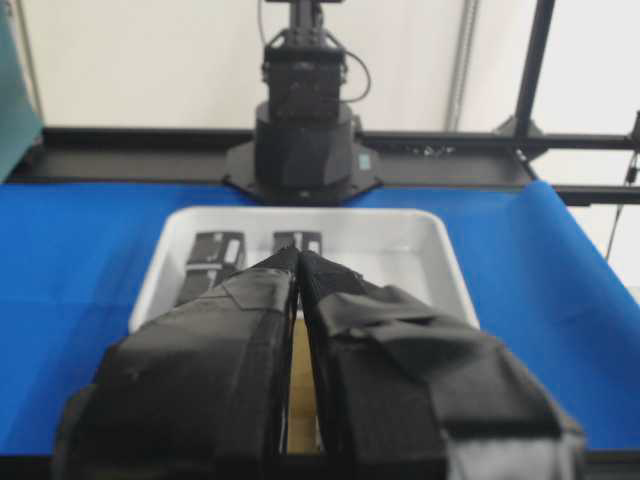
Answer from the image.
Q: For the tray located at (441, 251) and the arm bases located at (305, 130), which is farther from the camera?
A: The arm bases.
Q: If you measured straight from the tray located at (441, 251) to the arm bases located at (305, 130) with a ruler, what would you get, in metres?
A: It's about 0.211 metres.
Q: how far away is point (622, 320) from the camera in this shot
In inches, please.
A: 22.4 inches from the camera.
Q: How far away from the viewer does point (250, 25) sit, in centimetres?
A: About 129.6 centimetres.
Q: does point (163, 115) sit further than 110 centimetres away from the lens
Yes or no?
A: Yes.
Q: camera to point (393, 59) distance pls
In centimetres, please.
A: The camera is 134.5 centimetres from point (393, 59).
